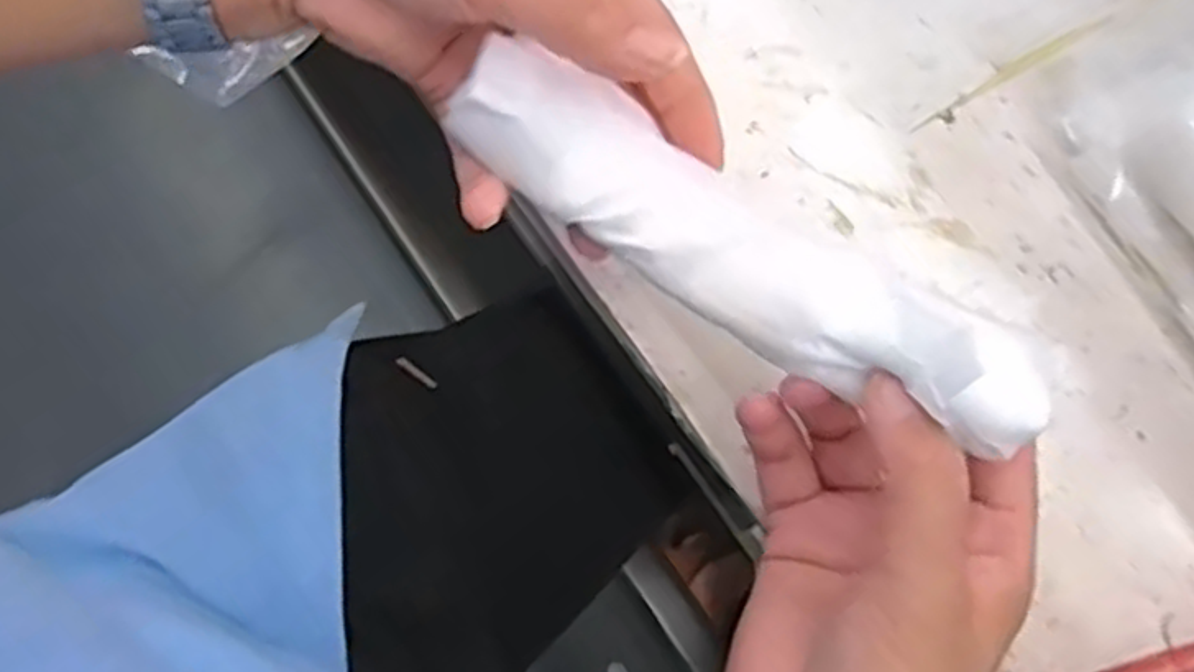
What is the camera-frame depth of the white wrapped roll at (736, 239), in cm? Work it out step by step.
Edge pixels: (461, 82), (1038, 438)
Real size across the view ~ 21.0 cm
Size in the image = sqrt((1038 - 461)**2 + (438 - 82)**2) = 678 px
Focal length ~ 990 px
Depth = focal length * real size / size in the image = 990 * 21.0 / 678 = 30.7 cm
